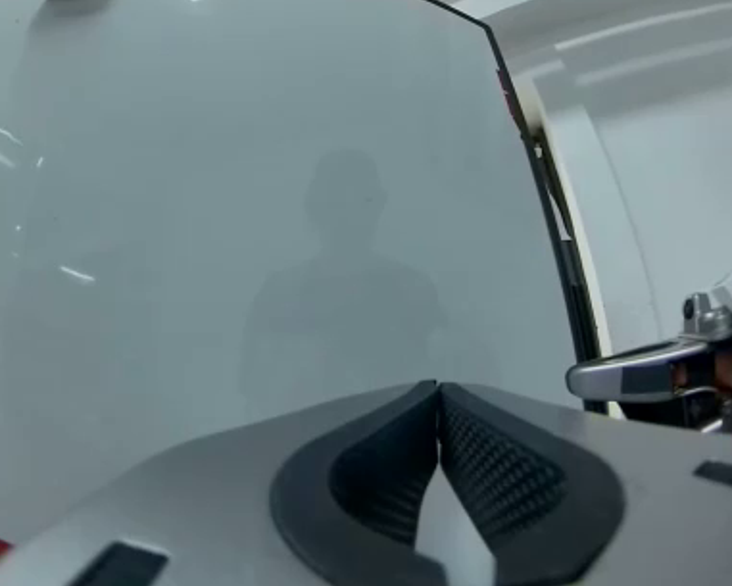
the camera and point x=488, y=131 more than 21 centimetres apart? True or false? true
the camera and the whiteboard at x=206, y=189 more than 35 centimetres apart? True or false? false
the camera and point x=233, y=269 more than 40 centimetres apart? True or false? false
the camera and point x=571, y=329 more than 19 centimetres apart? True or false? true
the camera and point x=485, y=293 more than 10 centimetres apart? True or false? true
